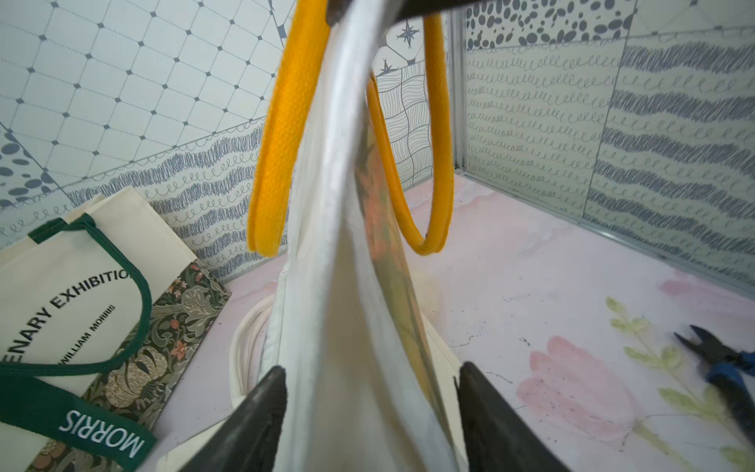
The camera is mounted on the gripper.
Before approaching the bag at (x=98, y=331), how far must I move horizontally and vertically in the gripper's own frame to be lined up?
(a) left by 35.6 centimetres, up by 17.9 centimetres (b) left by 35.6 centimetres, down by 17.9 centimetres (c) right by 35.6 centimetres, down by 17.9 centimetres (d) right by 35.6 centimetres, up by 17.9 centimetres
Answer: (b) left by 35.6 centimetres, down by 17.9 centimetres
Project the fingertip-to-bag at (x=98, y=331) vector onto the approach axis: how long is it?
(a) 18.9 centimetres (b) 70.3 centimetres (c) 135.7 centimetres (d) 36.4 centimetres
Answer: (a) 18.9 centimetres
